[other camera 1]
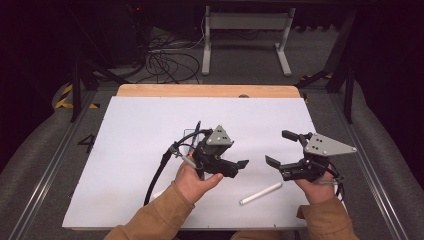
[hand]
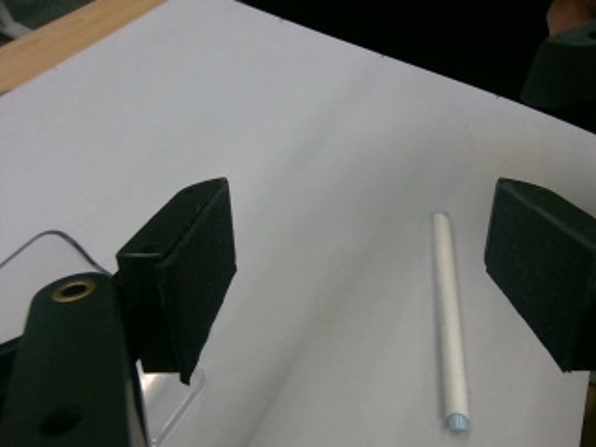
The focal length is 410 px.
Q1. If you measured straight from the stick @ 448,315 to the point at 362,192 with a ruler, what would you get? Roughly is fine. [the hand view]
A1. ~11 cm

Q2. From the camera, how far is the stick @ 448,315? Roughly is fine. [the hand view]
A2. ~24 cm

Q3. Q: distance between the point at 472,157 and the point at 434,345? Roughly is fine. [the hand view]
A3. ~17 cm

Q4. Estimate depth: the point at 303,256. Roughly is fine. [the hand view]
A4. ~28 cm

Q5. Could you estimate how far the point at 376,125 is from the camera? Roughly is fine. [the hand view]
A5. ~35 cm

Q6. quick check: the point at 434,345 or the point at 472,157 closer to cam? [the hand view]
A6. The point at 434,345

